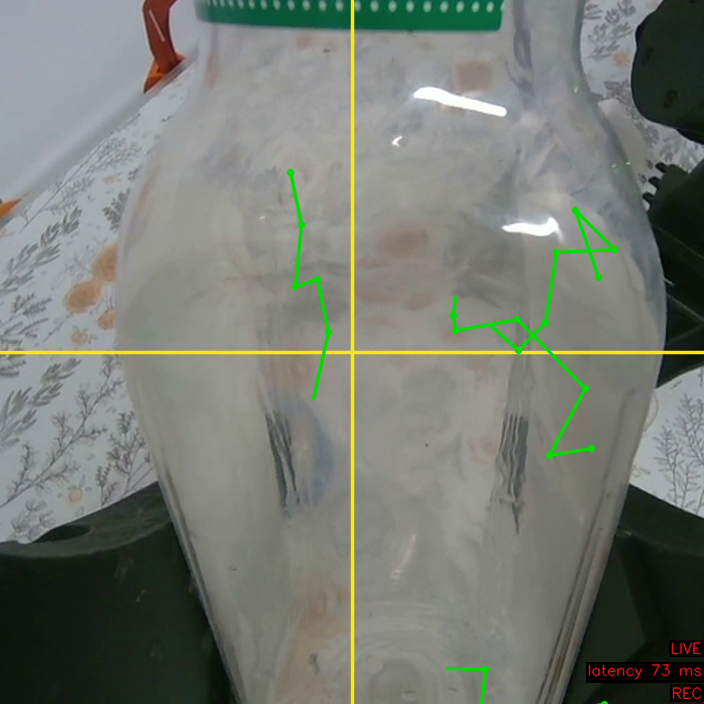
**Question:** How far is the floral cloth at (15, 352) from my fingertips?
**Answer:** 44.6 cm

